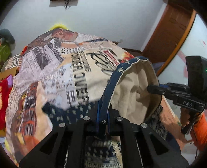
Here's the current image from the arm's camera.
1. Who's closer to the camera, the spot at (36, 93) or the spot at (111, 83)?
the spot at (111, 83)
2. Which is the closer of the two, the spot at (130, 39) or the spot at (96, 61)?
the spot at (96, 61)
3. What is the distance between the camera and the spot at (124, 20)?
1158mm
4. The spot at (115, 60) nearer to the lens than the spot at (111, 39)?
yes
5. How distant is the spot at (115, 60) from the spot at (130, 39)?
1634mm
